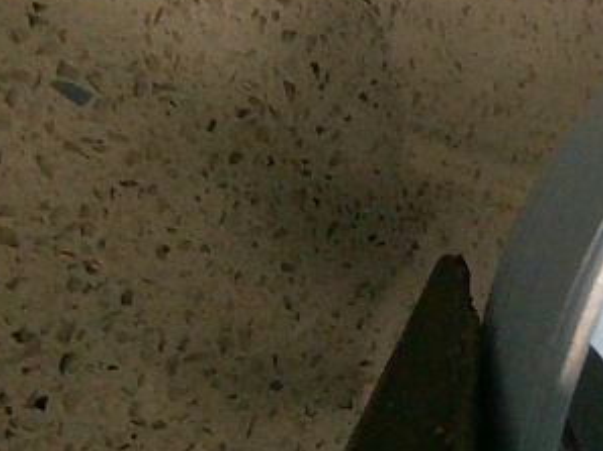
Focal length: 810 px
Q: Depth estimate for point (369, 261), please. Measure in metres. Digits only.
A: 0.14
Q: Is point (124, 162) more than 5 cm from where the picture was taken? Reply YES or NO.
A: YES
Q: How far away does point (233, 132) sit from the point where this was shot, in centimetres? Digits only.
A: 12
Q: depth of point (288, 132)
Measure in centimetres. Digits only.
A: 12
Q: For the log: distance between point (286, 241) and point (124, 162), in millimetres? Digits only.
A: 30
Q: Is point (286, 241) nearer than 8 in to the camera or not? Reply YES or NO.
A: YES
